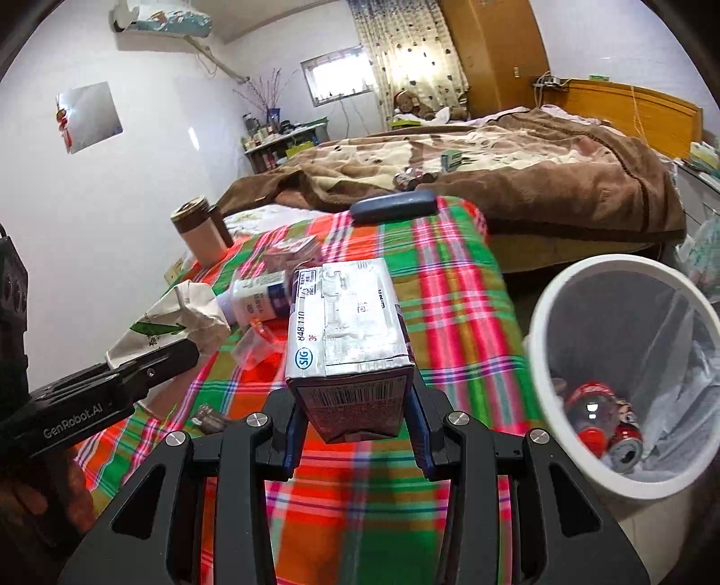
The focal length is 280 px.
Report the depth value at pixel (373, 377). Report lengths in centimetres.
approximately 7.4 centimetres
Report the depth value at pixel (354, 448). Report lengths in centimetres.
approximately 16.9 centimetres
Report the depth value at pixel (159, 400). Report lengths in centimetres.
approximately 13.3 centimetres
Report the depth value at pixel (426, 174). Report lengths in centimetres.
approximately 74.1 centimetres
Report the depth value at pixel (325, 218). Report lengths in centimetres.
approximately 51.5 centimetres
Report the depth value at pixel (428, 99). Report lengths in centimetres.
approximately 205.8 centimetres
